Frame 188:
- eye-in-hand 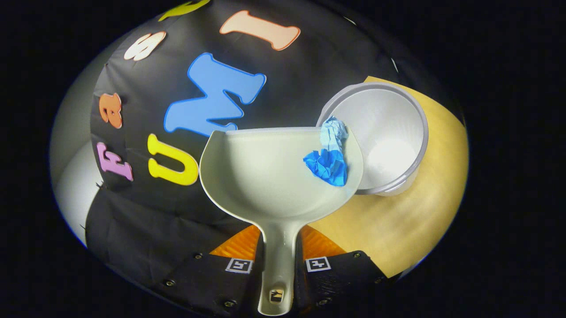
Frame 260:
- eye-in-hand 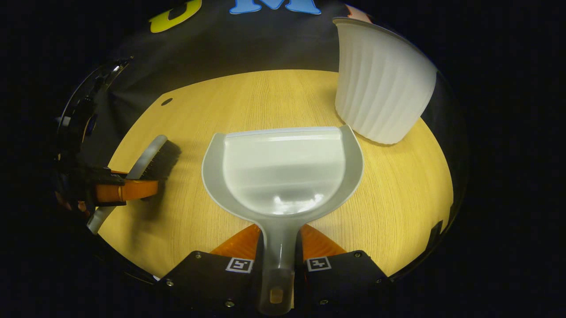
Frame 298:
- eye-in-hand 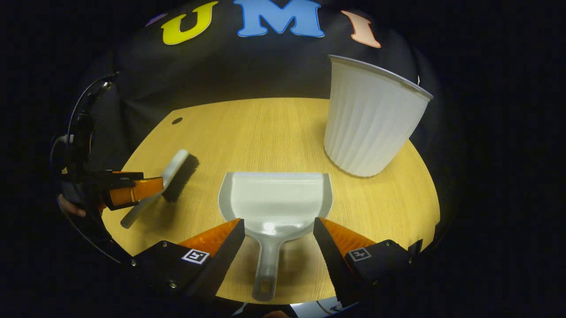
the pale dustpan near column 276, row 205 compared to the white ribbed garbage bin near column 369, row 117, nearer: the white ribbed garbage bin
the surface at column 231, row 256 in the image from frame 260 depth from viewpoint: 7.4 cm
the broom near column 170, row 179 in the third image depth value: 21.7 cm
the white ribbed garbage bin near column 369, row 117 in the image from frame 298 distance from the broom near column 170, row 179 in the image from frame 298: 38.1 cm
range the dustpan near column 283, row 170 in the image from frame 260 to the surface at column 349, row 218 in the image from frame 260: 11.4 cm
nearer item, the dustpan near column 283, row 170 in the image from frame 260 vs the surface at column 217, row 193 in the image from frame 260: the surface at column 217, row 193 in the image from frame 260
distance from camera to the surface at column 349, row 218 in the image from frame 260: 15.8 cm
